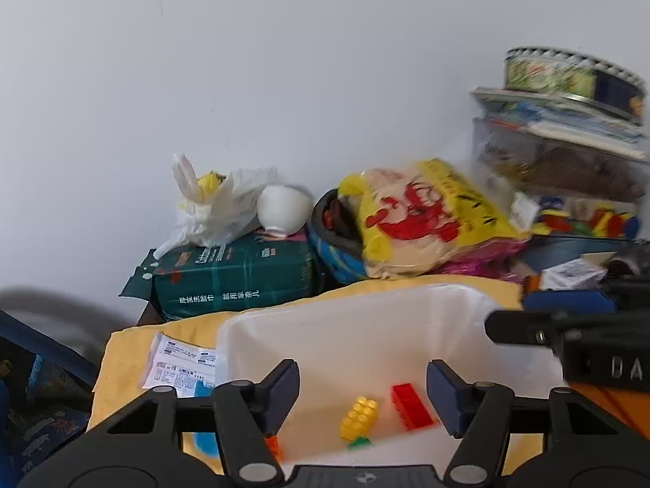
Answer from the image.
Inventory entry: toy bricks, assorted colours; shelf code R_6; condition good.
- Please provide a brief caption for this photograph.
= Toy bricks in a white bin
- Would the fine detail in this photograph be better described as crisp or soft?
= Soft
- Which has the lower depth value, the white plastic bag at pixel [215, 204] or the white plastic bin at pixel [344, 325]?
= white plastic bin
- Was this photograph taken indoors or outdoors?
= Indoors
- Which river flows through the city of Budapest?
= The Danube
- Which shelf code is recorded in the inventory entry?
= The recorded shelf code is R_6.
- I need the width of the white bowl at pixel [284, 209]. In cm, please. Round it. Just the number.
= 9
